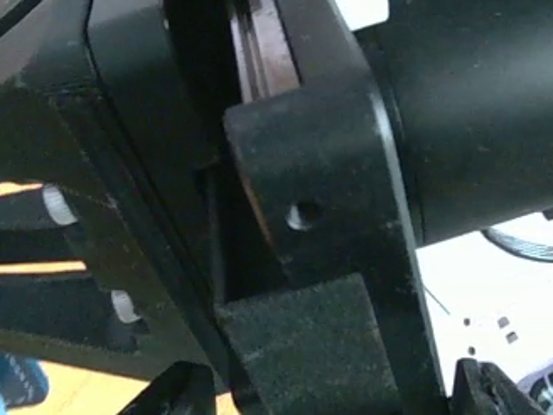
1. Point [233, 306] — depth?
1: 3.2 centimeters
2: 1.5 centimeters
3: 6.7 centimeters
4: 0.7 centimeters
3
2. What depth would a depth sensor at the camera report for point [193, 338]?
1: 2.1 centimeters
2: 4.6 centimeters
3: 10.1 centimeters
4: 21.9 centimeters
3
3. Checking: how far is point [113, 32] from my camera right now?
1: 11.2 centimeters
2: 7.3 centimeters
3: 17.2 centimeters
2
